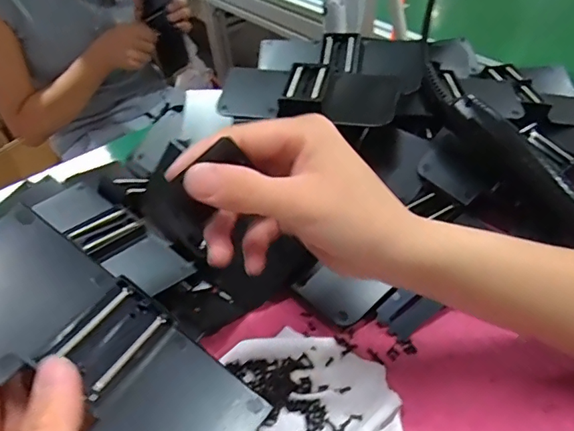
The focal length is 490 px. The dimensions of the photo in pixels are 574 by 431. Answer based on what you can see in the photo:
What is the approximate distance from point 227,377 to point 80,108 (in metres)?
0.737

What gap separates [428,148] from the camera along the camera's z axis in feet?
1.489

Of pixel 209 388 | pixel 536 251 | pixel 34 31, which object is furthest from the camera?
pixel 34 31

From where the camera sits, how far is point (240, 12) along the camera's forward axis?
111.3 centimetres

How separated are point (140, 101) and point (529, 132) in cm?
72.5

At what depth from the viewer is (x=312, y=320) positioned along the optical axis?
38.3 cm

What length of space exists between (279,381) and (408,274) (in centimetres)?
14.2

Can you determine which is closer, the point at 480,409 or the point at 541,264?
the point at 541,264

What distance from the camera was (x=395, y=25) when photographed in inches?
28.77

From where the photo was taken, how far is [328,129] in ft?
0.834

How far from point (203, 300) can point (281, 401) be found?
11.3 centimetres

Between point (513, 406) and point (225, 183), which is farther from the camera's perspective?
point (513, 406)

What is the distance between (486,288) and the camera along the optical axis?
0.263m

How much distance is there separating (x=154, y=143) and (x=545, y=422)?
1.366ft

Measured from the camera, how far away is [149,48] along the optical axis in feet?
2.603

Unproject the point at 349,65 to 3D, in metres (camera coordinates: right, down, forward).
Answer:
(0.061, -0.146, 0.475)

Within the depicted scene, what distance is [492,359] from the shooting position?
34.2 centimetres

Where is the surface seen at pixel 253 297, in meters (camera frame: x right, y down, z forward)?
(-0.028, 0.067, 0.401)

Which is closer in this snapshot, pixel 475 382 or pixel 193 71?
pixel 475 382

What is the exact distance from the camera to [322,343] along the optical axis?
1.190 ft

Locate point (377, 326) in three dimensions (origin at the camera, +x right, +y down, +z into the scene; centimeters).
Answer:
(6.9, 8.5, 37.3)

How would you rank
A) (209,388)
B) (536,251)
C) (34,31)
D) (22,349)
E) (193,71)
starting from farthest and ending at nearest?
1. (193,71)
2. (34,31)
3. (536,251)
4. (209,388)
5. (22,349)

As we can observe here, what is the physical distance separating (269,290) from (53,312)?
19.8 cm
